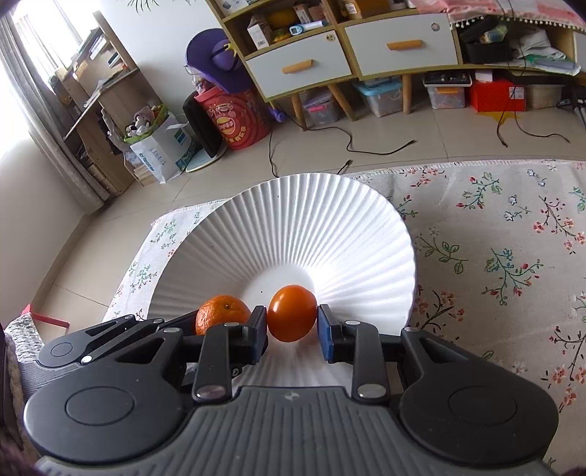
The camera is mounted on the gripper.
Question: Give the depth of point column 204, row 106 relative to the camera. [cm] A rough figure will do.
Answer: 108 cm.

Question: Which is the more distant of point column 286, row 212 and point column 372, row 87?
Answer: Point column 372, row 87.

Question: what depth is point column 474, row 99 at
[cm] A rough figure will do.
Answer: 70 cm.

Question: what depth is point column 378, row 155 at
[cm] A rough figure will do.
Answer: 80 cm.

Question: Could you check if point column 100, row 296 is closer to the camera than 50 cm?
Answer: No.

